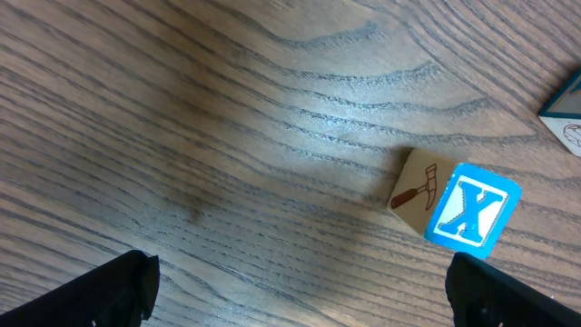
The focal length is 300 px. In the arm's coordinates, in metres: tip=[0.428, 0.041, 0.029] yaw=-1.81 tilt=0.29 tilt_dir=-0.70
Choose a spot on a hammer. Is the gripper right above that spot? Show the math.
Hammer: at (428, 187)
Spot straight below the gripper: (278, 225)
Error right in the image: about 0.054 m
Error up in the image: about 0.022 m
Image right, in the arm's axes = (cos(yaw), sin(yaw)) = (cos(-1.81), sin(-1.81)) = (-0.237, -0.972)
Image up, in the arm's axes = (-sin(yaw), cos(yaw)) = (0.972, -0.237)
Move = error right * image right + error up * image up = 0.054 * (-0.237, -0.972) + 0.022 * (0.972, -0.237) = (0.009, -0.058) m
New position = tip + move = (0.428, 0.041) + (0.009, -0.058) = (0.437, -0.017) m
Length of the move = sqrt(0.009^2 + (-0.058)^2) = 0.059 m
Lined up (within 0.02 m)? 0.059 >= 0.02, so no
